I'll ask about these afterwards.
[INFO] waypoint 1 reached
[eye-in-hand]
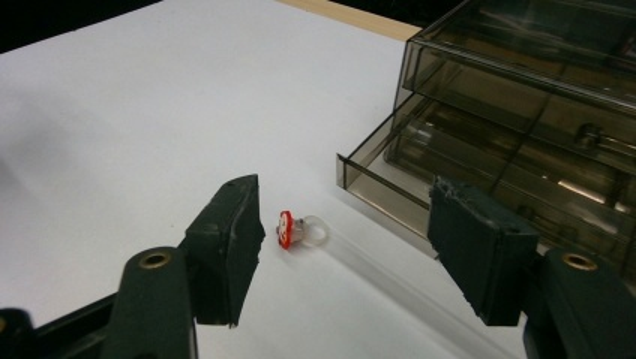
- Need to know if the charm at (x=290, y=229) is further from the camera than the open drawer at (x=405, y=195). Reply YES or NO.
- YES.
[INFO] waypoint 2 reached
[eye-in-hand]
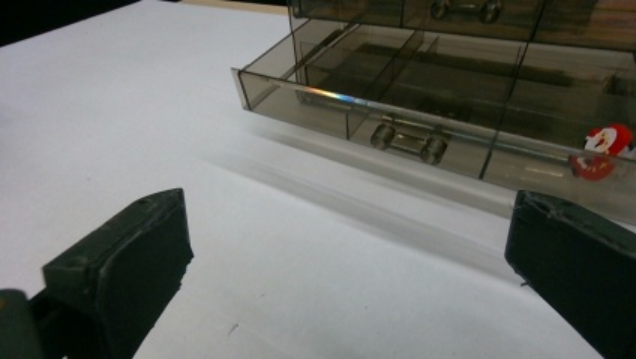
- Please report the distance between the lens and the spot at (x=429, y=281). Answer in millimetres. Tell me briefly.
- 155 millimeters, roughly.
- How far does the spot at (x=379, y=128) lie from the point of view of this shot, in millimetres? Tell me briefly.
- 165 millimeters or so.
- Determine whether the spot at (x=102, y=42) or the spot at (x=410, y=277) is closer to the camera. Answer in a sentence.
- The spot at (x=410, y=277) is nearer.
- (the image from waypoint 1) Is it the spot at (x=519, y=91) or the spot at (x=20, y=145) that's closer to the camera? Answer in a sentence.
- The nearer one is the spot at (x=519, y=91).
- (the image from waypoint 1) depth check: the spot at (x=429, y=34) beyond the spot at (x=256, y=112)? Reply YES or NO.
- NO.
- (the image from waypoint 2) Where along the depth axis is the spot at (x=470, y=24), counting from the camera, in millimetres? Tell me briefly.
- Somewhere near 176 millimeters.
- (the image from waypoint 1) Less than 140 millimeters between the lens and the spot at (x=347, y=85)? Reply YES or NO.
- NO.
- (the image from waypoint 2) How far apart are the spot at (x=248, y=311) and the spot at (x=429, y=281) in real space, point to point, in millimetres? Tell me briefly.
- Straight line: 86 millimeters.
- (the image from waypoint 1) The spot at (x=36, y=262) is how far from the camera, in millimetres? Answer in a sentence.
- Its depth is about 210 millimeters.
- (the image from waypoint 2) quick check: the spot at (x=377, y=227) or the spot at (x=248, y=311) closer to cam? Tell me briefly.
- The spot at (x=248, y=311), I think.
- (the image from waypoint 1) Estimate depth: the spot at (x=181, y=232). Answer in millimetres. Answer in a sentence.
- It's 224 millimeters away.
